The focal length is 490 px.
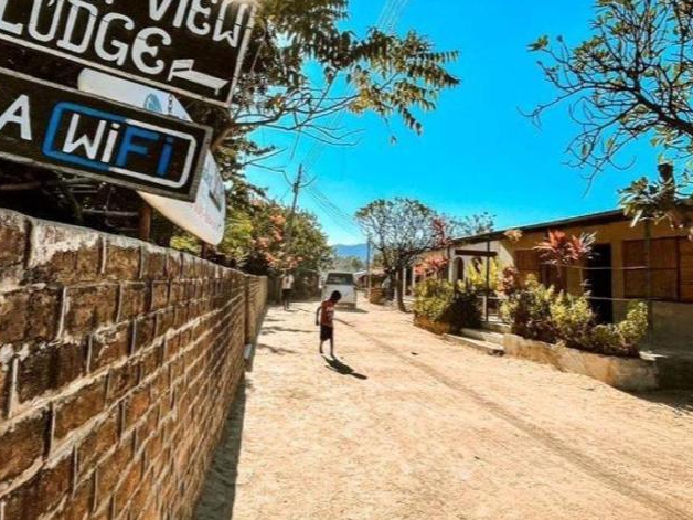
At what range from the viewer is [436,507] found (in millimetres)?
4176

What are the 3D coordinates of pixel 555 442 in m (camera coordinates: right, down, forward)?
(2.44, 2.12, 6.08)

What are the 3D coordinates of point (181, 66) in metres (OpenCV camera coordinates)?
(-0.52, -0.61, 1.47)

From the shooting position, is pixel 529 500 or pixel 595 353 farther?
pixel 595 353

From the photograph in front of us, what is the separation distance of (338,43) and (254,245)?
21.9 metres

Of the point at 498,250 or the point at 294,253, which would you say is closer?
the point at 498,250

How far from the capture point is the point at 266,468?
4.70 m

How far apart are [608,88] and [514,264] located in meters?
10.1

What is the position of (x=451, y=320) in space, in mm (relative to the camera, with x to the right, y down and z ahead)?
(3370, 1914, 16361)

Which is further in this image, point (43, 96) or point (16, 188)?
point (16, 188)

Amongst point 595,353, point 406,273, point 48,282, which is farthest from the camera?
point 406,273

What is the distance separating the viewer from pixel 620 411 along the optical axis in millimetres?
7757

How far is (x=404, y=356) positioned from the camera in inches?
468

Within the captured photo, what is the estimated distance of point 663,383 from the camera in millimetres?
9271

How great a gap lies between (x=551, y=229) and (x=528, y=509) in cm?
1209

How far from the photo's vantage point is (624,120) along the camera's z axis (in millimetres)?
8859

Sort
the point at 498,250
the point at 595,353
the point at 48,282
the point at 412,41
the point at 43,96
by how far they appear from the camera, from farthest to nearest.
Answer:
the point at 498,250 > the point at 595,353 > the point at 412,41 > the point at 43,96 > the point at 48,282

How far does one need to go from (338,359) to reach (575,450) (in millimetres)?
5724

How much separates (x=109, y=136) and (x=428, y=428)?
5763mm

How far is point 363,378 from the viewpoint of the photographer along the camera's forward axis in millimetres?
9062

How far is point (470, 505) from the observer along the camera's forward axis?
4249 mm

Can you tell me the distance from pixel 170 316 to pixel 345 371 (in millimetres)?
7599

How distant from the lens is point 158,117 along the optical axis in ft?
4.55
